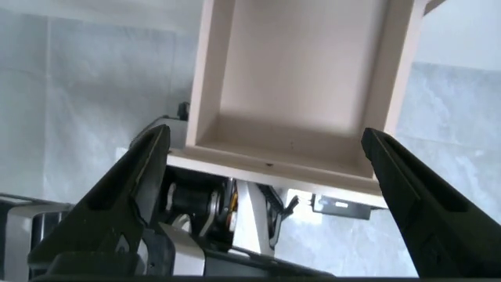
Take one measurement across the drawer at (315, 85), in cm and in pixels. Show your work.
True size ≈ 35.8 cm
Edges: (196, 62), (401, 103)
Size in pixels = √((401 − 196)² + (103 − 62)²) = 209 px
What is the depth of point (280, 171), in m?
0.443
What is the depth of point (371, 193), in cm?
40.2
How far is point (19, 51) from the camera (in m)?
0.945
